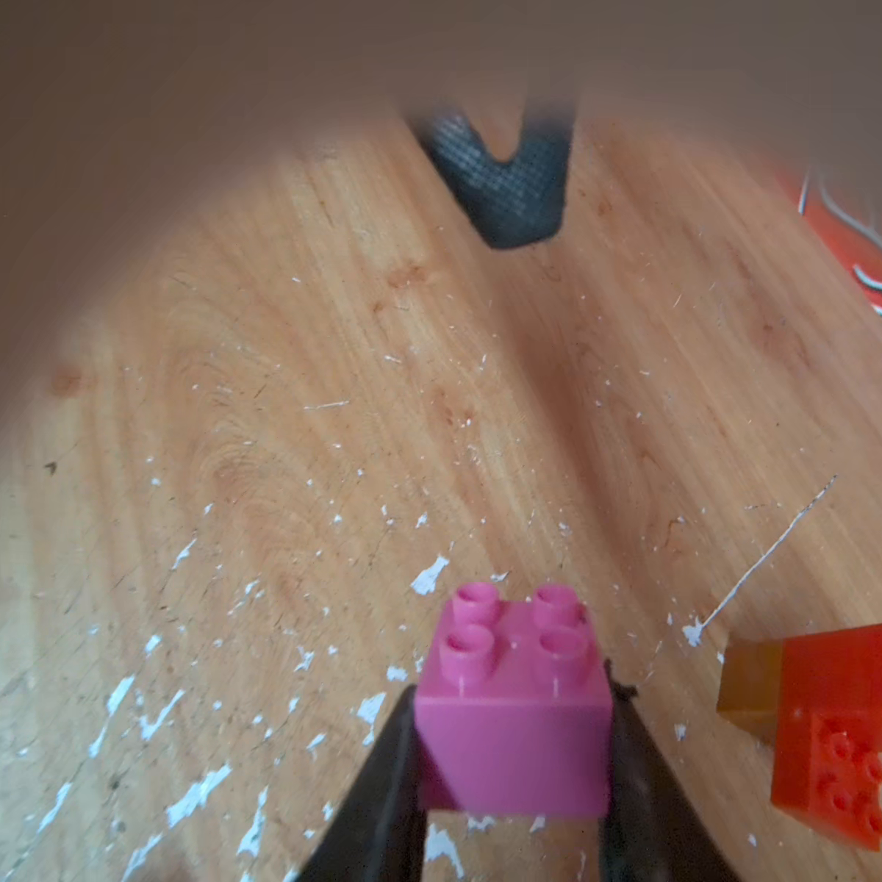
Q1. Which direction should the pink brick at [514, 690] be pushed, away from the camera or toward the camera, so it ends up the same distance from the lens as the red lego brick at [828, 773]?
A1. Away from the camera.

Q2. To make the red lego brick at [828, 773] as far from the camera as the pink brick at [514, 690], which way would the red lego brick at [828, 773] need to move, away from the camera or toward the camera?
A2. Toward the camera.

